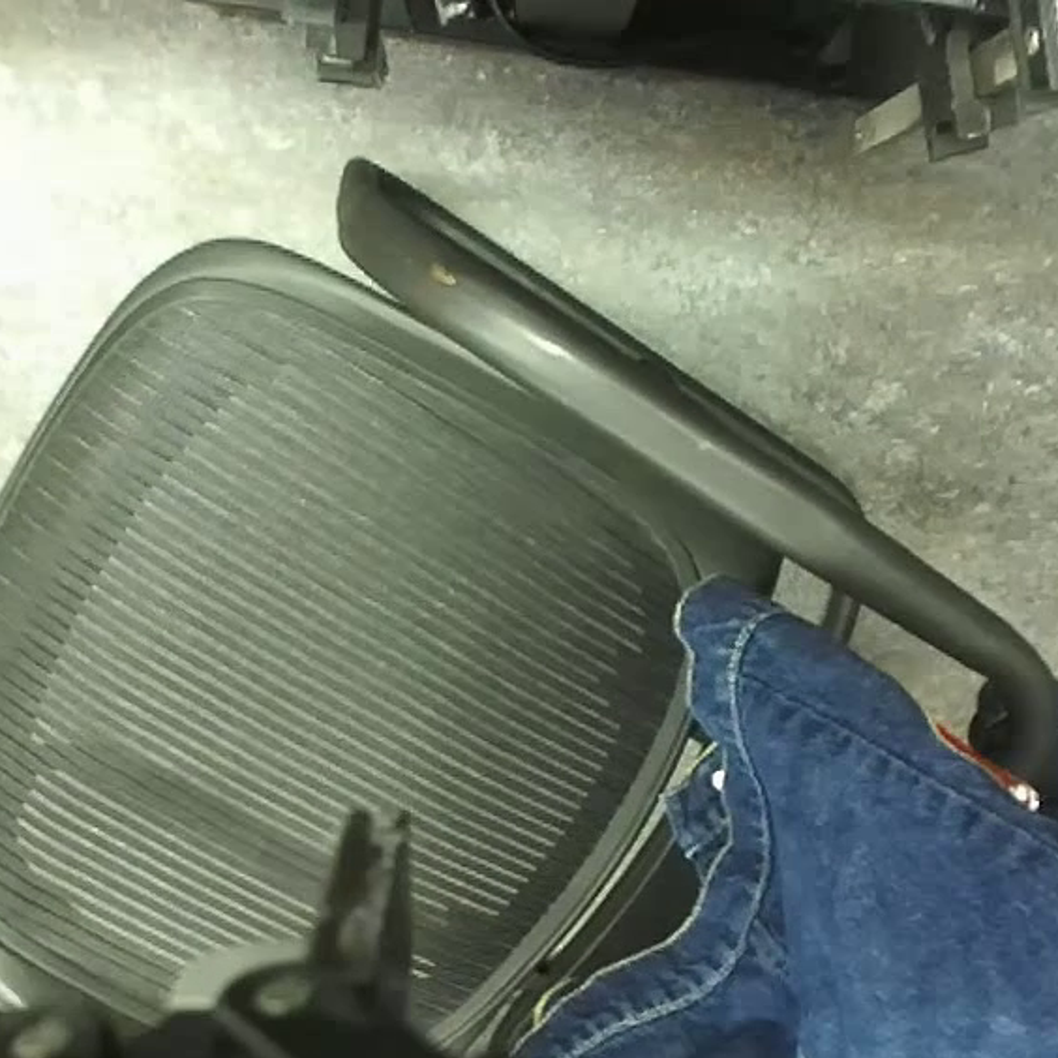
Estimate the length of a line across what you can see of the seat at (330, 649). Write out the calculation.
Physical span ≈ 53.4 cm
Endpoints: (152, 274), (506, 1016)
Apparent span = √((506 − 152)² + (1016 − 274)²) = 822 px
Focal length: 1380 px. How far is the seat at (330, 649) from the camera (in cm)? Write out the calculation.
Depth = focal length × physical span / apparent span = 1380 × 53.4 / 822 = 89.6 cm
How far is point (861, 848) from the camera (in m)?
0.506
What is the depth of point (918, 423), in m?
1.224
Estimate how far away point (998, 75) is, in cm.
48.1
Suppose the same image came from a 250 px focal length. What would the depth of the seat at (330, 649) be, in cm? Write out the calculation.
Depth = focal length × physical span / apparent span = 250 × 53.4 / 822 = 16.2 cm
